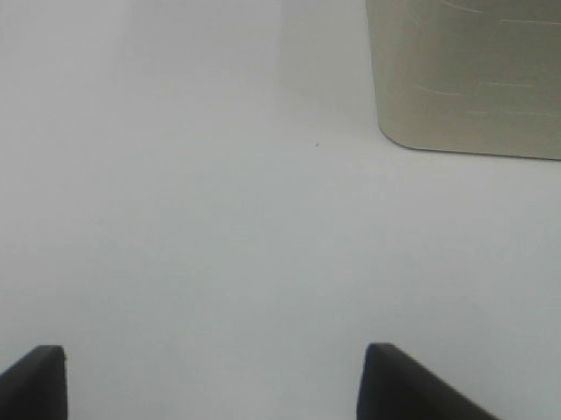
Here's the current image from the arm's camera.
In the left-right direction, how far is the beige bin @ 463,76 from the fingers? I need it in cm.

right: 18

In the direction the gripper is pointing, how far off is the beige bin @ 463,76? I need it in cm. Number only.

29

